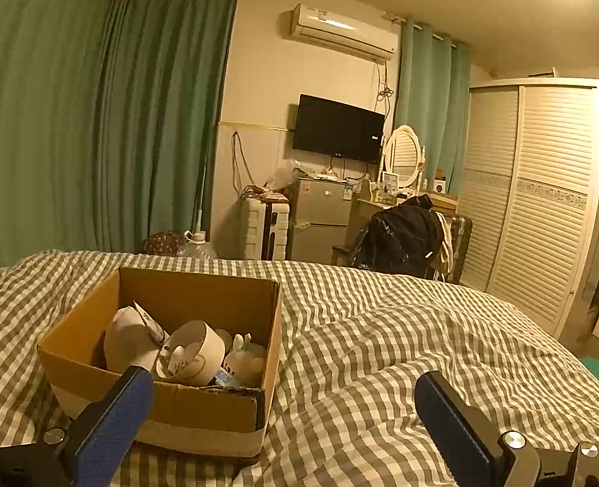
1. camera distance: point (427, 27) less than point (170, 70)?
no
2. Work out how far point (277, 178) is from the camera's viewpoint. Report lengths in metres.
2.28 m or so.
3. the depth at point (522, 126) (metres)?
The depth is 2.03 m.
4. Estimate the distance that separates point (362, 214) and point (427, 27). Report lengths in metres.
2.00 m or so.
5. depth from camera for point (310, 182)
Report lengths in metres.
That's 2.04 m.
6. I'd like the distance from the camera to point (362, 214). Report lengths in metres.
Somewhere near 2.30 m.
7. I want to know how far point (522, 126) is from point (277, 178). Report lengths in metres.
~2.11 m
